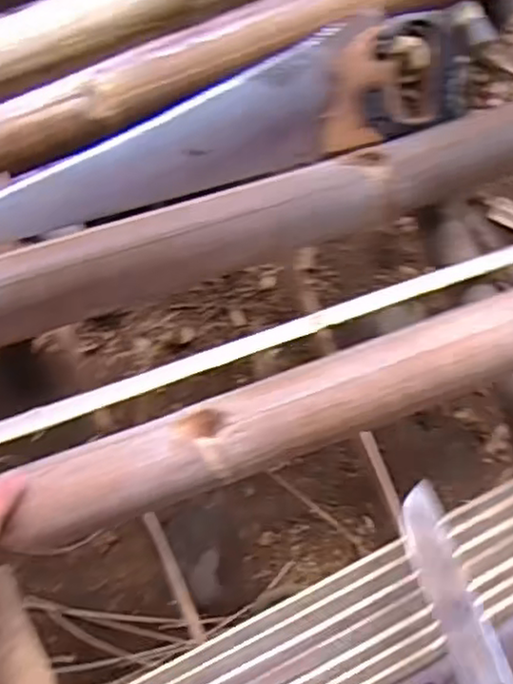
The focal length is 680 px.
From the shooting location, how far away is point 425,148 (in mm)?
604

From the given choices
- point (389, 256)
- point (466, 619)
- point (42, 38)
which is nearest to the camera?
point (42, 38)

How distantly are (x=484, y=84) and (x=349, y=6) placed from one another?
444 millimetres

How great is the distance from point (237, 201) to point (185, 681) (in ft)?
1.40

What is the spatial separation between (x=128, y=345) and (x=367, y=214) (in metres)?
0.42

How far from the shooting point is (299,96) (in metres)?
0.62

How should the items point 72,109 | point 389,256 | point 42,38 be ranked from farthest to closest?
point 389,256
point 72,109
point 42,38

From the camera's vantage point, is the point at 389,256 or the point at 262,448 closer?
the point at 262,448

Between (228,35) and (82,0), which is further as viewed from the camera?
(228,35)

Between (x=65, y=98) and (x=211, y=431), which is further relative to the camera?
(x=65, y=98)

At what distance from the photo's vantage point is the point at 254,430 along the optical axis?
0.52 m

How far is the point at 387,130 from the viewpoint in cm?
63.3

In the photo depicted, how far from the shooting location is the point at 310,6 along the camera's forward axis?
633mm

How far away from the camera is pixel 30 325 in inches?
19.68

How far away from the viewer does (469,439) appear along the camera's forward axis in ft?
3.23

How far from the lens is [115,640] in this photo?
0.88 meters

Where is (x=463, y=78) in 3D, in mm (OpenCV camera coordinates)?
(302, -386, 1003)

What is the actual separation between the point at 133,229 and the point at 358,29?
0.30 meters

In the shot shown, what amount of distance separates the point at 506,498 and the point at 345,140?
37.0 centimetres

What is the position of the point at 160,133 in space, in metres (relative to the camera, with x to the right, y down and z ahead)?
(-0.086, -0.185, 0.600)

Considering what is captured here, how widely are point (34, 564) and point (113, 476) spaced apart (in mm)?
475

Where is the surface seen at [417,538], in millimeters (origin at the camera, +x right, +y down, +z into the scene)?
(130, 160, 554)

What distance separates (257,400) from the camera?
539 millimetres
